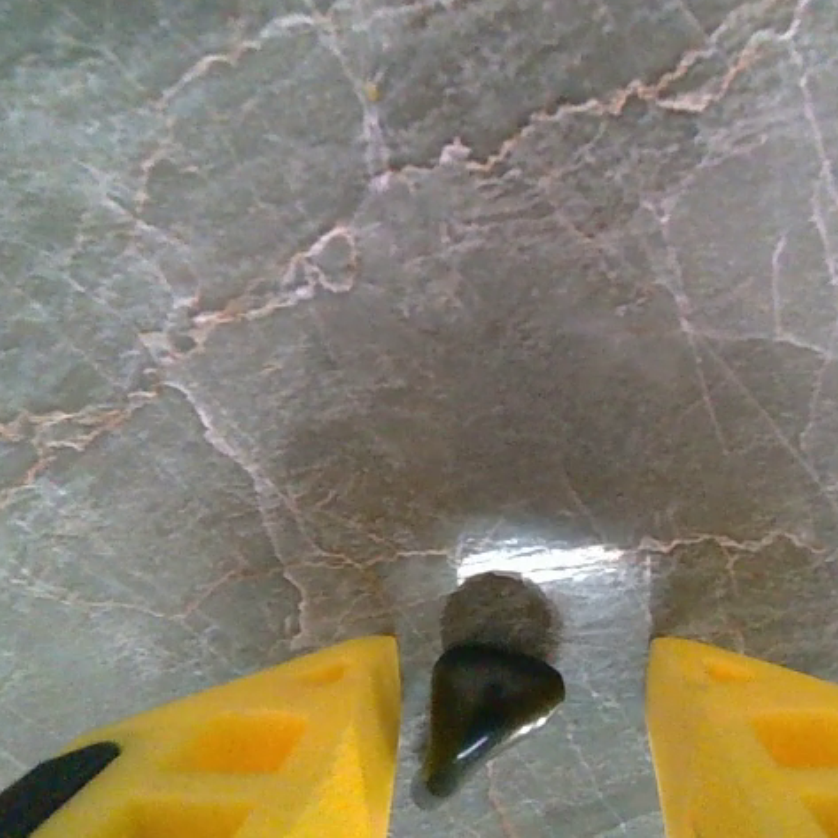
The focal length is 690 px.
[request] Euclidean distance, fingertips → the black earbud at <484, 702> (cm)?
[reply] 1
